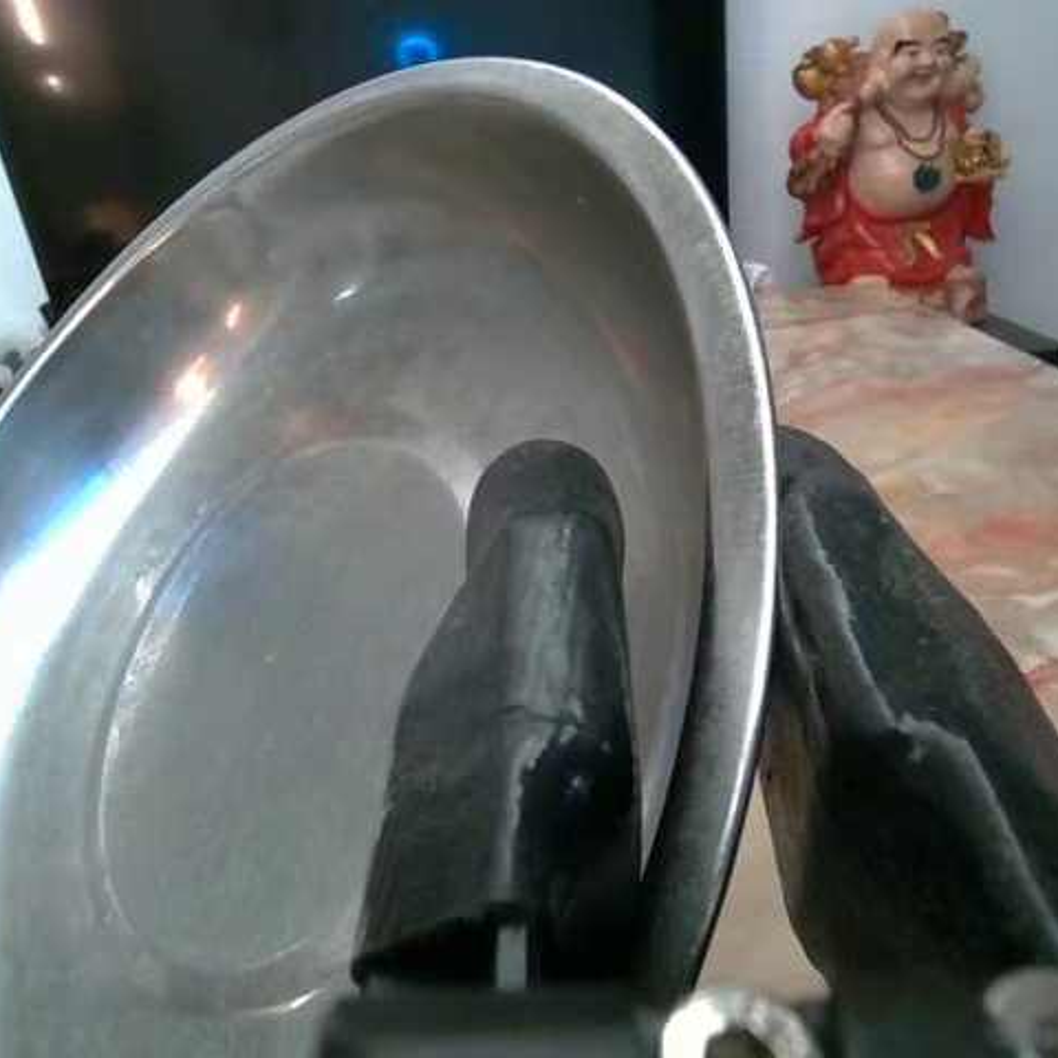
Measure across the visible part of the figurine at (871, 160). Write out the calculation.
Actual span ≈ 31.4 cm
Opposite edges: (791, 155), (1007, 169)
Span in the image = √((1007 - 791)² + (169 - 155)²) = 216 px
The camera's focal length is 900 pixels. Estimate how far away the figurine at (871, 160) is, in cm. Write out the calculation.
Depth = focal length × actual span / span in the image = 900 × 31.4 / 216 = 130.8 cm
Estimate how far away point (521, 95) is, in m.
0.131
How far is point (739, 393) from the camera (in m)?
0.079
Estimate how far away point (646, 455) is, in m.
0.114
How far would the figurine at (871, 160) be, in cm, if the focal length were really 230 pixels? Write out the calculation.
Depth = focal length × actual span / span in the image = 230 × 31.4 / 216 = 33.4 cm
